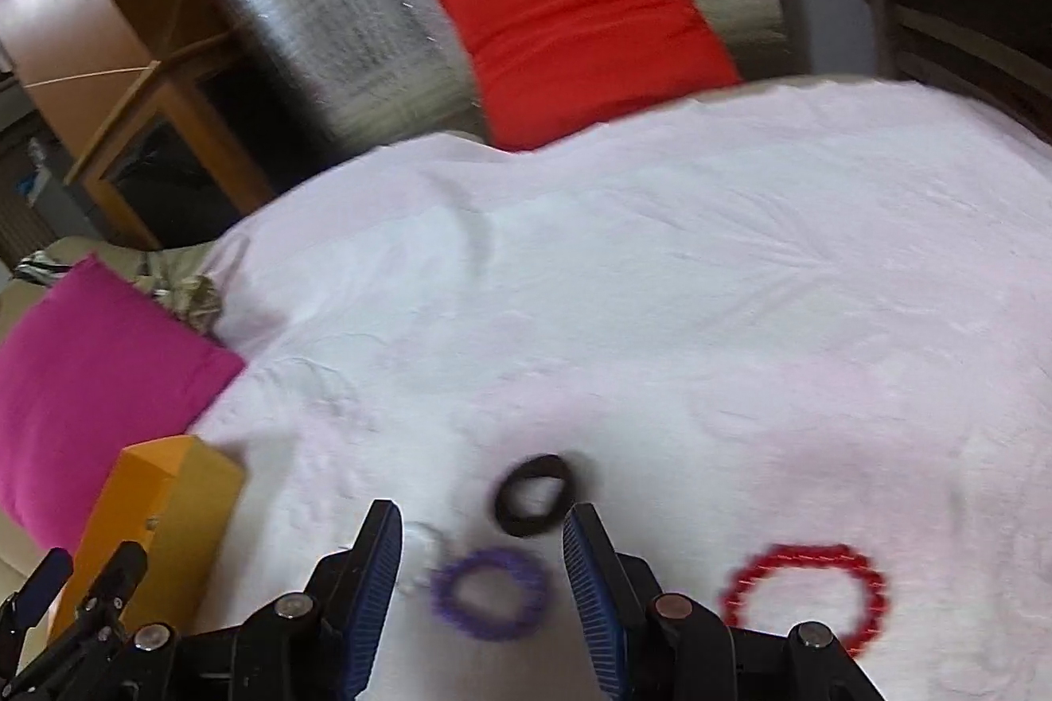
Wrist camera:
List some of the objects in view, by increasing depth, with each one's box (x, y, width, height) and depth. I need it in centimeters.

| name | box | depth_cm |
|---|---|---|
| red beaded bracelet | [721, 544, 166, 113] | 14.8 |
| purple beaded bracelet | [431, 547, 119, 95] | 21.7 |
| black ring | [493, 454, 85, 84] | 23.8 |
| yellow box | [49, 435, 196, 206] | 31.4 |

